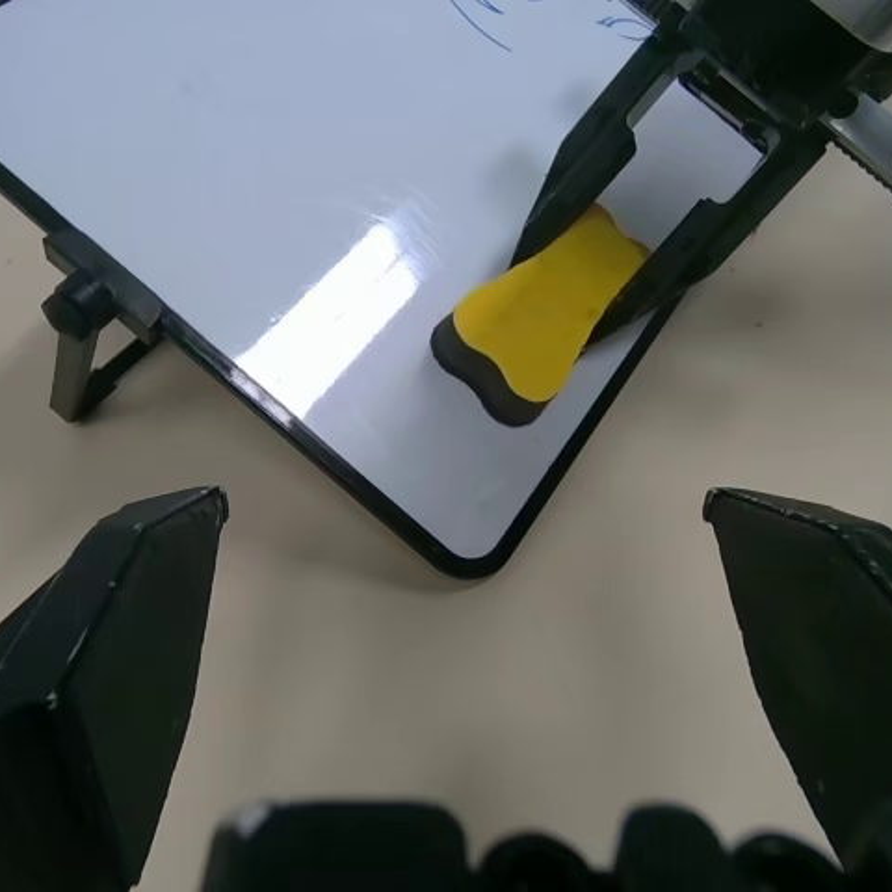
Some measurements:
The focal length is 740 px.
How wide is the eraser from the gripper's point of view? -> 29 mm
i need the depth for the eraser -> 195 mm
